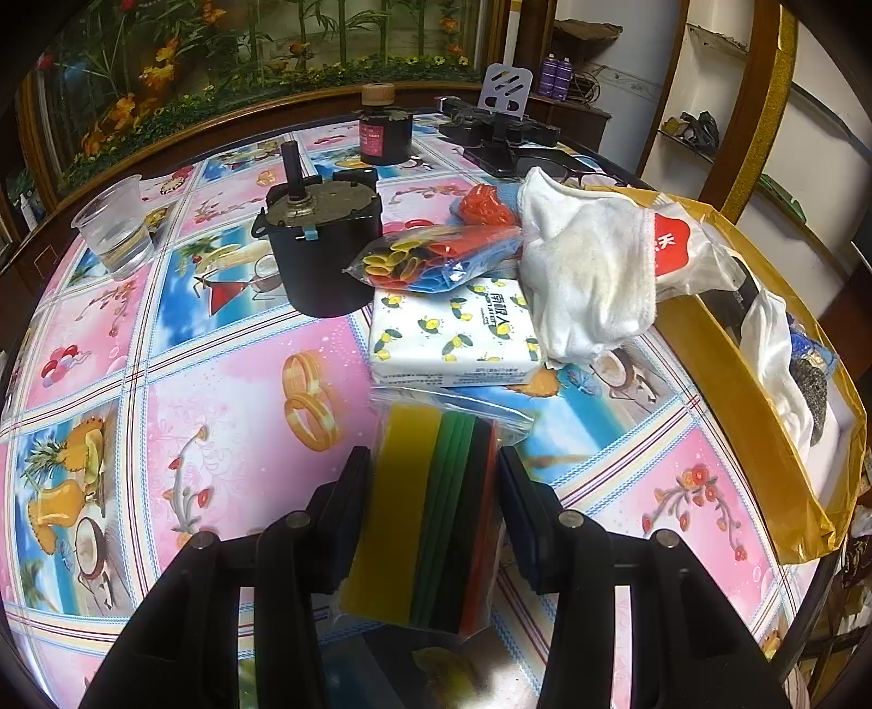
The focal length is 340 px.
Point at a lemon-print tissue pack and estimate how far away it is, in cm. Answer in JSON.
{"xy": [467, 336], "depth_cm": 14.0}
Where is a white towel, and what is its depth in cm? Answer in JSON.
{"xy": [588, 245], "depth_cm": 14.3}
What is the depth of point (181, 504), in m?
0.11
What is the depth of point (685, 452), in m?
0.14
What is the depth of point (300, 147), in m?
0.36
